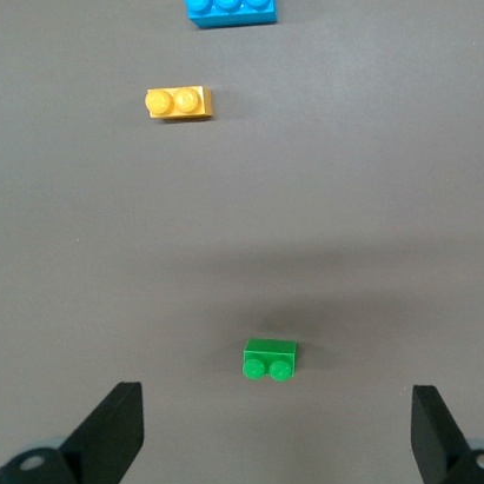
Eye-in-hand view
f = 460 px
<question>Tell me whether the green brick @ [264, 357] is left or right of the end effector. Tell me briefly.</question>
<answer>Hmm, left.</answer>
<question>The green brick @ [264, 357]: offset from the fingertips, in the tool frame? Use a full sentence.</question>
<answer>The gripper should go 0.044 m left, 0.136 m down and 0.379 m forward.</answer>
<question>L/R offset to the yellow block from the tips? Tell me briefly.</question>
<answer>About 0.142 m left, I think.</answer>
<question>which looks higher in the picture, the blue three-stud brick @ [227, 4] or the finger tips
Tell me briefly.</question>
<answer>In the picture, the blue three-stud brick @ [227, 4] appears higher than the finger tips.</answer>
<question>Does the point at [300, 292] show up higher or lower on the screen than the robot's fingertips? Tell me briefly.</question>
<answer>The point at [300, 292] is higher in the image.</answer>
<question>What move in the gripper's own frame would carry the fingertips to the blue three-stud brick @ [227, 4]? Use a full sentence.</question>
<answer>Move the gripper 0.075 m left, 0.263 m up and 0.337 m forward.</answer>
